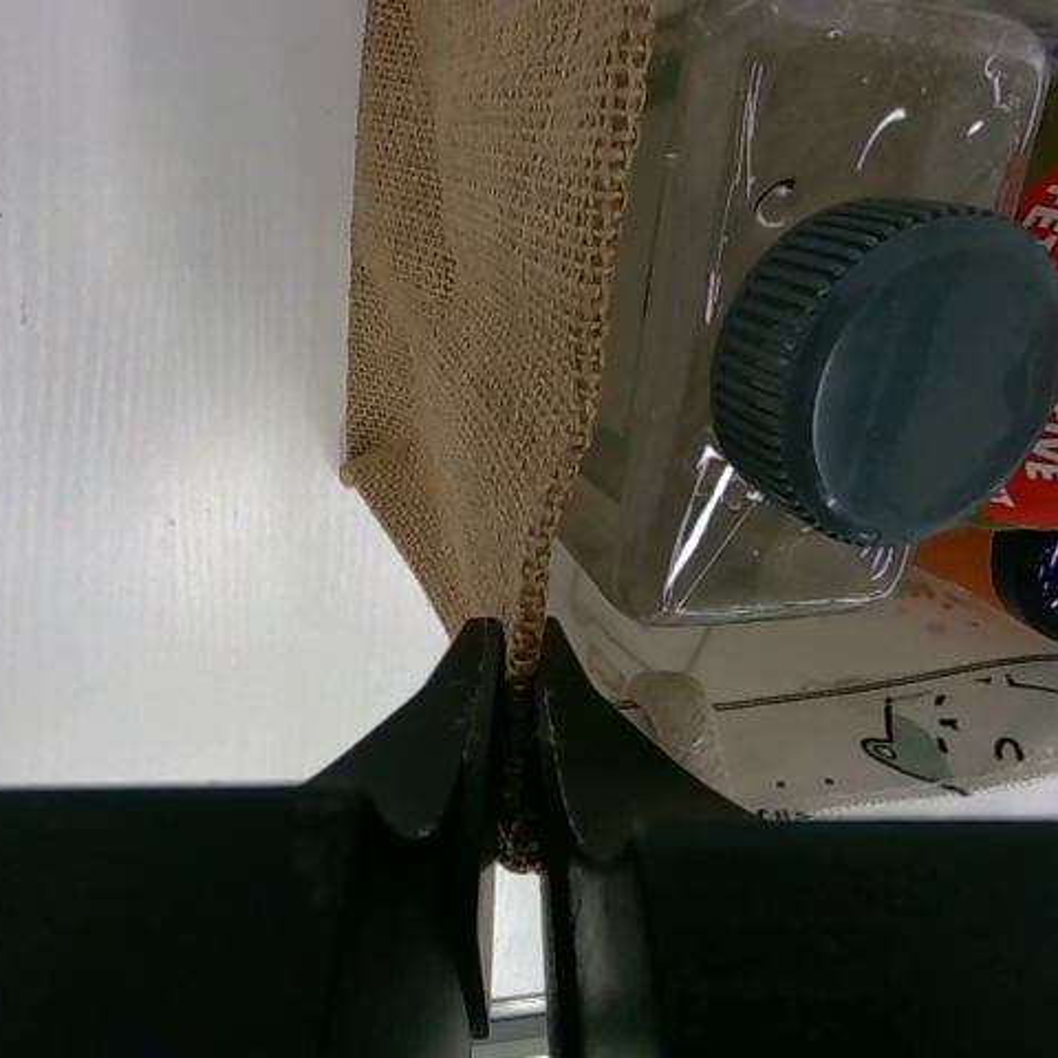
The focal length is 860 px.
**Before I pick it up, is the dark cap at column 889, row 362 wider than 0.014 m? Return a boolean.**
True

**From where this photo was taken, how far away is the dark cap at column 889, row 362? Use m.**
Approx. 0.081 m

